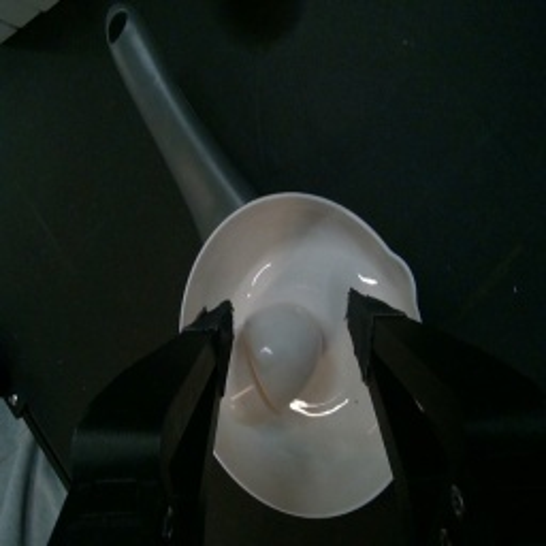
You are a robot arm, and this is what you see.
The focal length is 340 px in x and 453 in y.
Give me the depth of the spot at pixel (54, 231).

Approximately 23.0 cm.

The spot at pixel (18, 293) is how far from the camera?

The spot at pixel (18, 293) sits about 24.9 cm away.

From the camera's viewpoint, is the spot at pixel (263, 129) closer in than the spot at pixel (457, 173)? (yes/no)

No.

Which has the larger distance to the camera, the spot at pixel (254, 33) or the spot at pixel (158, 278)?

My answer is the spot at pixel (158, 278).

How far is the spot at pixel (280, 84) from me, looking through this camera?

Maybe 17.0 cm.

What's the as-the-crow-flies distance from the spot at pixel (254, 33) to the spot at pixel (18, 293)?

Roughly 22.4 cm.

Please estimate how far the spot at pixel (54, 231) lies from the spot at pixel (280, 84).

They're about 17.5 cm apart.

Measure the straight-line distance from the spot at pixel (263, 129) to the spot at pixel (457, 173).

Somewhere around 9.4 cm.

